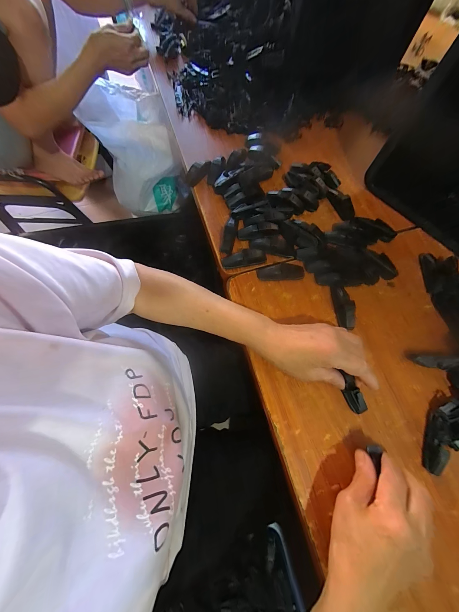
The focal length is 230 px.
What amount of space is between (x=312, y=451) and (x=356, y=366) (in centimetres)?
12.6

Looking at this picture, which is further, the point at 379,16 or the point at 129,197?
the point at 129,197

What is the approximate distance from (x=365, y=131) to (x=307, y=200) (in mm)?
302

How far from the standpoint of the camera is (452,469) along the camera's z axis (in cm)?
30.4

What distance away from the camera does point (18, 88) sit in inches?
17.74

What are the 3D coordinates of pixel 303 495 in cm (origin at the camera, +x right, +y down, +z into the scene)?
(8.9, 22.9, 28.0)

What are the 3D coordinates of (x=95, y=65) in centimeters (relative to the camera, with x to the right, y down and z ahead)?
(-27.5, -49.2, 47.4)

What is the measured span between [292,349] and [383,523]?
17.6 centimetres

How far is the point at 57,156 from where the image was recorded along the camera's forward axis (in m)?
0.644

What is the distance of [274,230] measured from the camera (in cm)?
39.5

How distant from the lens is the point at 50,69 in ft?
1.640

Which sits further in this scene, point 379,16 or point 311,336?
point 379,16

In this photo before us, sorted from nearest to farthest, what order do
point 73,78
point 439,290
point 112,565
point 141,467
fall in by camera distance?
point 112,565 < point 141,467 < point 439,290 < point 73,78

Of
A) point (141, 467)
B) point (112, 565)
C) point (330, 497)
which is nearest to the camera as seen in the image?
point (112, 565)

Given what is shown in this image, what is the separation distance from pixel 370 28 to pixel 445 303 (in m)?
0.628

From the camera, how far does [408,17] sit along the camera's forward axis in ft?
1.680

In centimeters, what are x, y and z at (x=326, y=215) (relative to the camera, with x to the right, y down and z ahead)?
(18.2, -17.0, 43.5)

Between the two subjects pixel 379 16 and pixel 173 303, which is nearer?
pixel 173 303

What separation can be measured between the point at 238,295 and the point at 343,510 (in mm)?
280

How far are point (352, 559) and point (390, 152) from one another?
550 millimetres

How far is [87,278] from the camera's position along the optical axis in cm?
23.7

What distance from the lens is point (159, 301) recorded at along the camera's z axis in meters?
0.314

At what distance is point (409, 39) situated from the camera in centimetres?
53.9
